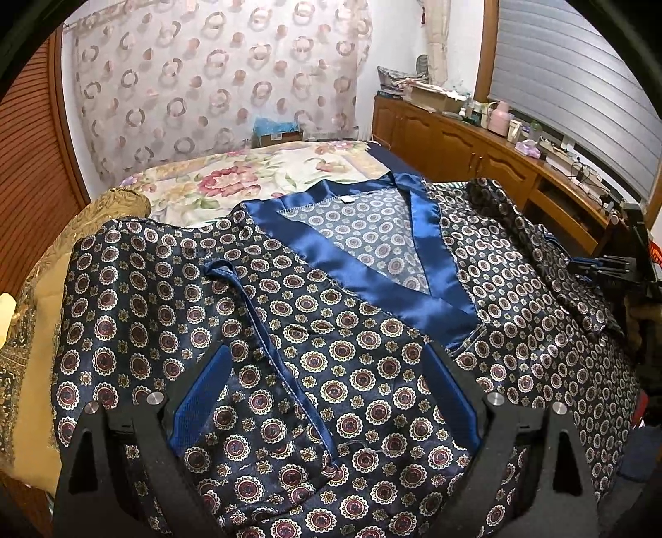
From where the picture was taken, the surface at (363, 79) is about 157.0 centimetres away.
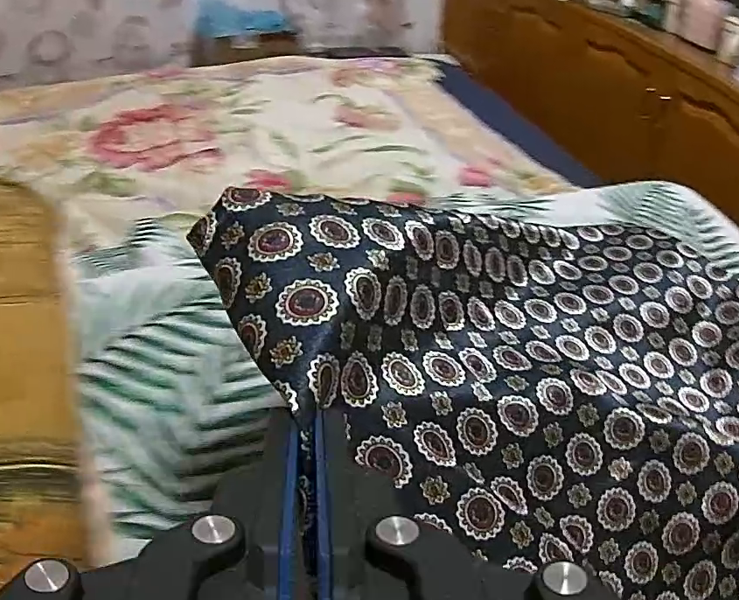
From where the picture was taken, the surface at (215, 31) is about 157.7 centimetres away.
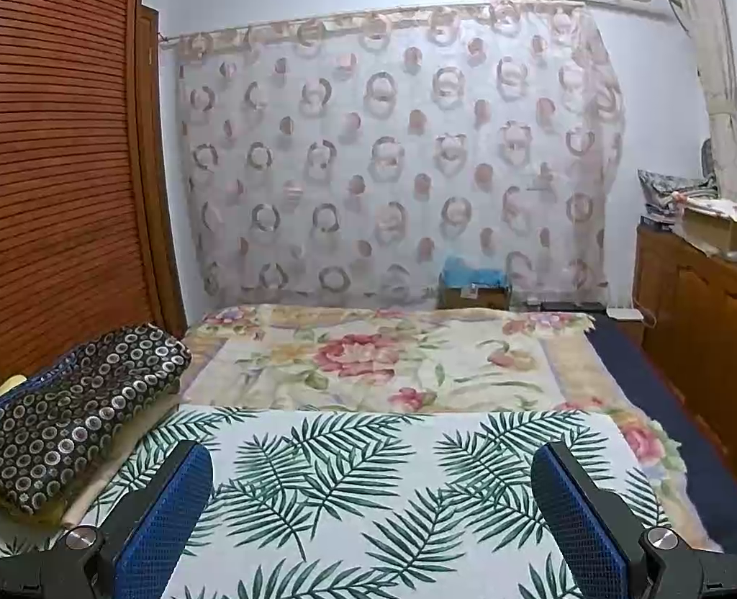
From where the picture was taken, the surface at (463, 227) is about 206.7 centimetres away.
